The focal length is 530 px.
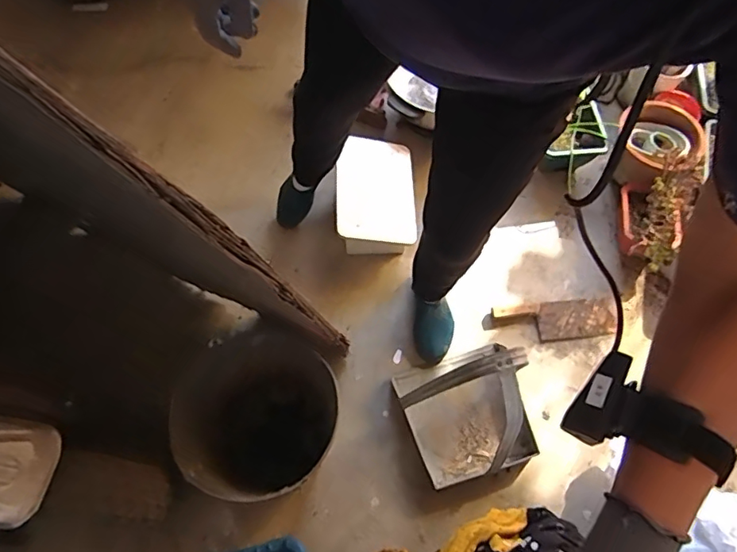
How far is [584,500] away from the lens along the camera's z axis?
1095mm

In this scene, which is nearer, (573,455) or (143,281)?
(573,455)

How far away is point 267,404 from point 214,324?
25.5 centimetres

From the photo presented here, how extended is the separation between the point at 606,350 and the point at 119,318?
1148mm

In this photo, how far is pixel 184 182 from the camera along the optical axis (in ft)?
4.902

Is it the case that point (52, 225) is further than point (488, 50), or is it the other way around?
point (52, 225)

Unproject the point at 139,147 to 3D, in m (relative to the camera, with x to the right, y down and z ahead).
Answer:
(-0.628, -0.356, 1.489)

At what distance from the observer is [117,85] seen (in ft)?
5.305

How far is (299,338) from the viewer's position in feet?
4.113

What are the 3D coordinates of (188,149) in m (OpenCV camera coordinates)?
(-0.507, -0.359, 1.523)

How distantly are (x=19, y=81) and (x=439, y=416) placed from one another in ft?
3.159

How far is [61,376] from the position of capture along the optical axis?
113.4 centimetres

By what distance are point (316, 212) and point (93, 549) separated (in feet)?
2.875

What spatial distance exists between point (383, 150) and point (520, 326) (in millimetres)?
576

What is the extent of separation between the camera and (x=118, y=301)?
1248mm

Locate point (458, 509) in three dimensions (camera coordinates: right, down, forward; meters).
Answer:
(0.190, 0.489, 1.091)

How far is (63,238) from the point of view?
1425mm

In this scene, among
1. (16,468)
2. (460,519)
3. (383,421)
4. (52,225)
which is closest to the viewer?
(16,468)

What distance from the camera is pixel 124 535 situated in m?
1.047

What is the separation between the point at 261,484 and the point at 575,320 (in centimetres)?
80.9

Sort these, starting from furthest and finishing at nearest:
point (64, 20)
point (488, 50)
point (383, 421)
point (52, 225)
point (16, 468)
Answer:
point (64, 20) > point (52, 225) > point (383, 421) > point (16, 468) > point (488, 50)

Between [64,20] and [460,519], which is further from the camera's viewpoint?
[64,20]

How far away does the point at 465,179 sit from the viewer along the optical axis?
76.1cm
